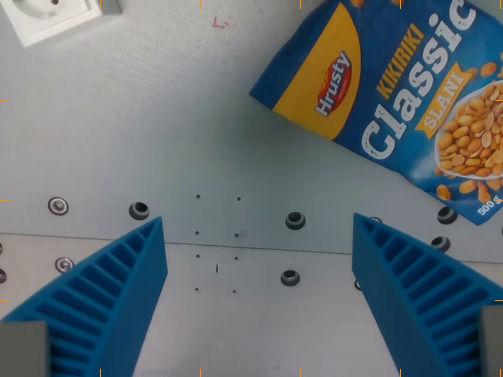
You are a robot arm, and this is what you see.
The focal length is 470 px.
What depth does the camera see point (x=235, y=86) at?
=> Estimated at 0.318 meters.
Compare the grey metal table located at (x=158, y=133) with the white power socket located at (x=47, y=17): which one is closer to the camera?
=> It's the white power socket.
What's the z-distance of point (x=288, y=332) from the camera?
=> Its depth is about 0.405 meters.
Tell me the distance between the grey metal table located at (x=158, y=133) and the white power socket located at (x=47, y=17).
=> About 0.097 meters, straight-line.
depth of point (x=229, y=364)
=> About 0.419 meters from the camera.
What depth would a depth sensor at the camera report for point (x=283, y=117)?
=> 0.311 meters or so.
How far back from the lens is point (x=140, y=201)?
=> 0.352 meters, roughly.
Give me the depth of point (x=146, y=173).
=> The depth is 0.343 meters.
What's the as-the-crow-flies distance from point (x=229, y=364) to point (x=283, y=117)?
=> About 0.230 meters apart.
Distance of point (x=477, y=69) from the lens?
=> 0.294 meters, roughly.
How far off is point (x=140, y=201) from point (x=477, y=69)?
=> Best guess: 0.242 meters.
